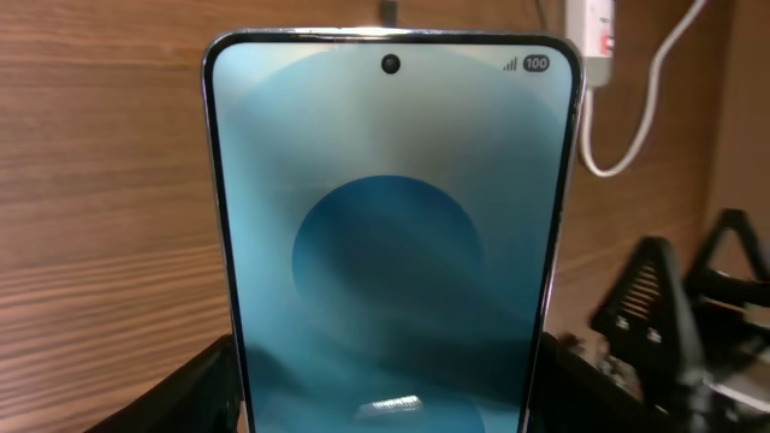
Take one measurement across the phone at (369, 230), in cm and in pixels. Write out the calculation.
Real size: about 6.9 cm
Opposite edges: (221, 230), (557, 230)
Size in pixels = 557 - 221 = 336 px
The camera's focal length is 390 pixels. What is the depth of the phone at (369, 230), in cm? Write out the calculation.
Depth = focal length * real size / size in pixels = 390 * 6.9 / 336 = 8.0 cm
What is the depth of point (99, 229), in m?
0.248
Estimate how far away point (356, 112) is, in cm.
7.4
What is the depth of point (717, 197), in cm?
70.3
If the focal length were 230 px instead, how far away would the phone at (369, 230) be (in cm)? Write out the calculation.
Depth = focal length * real size / size in pixels = 230 * 6.9 / 336 = 4.7 cm
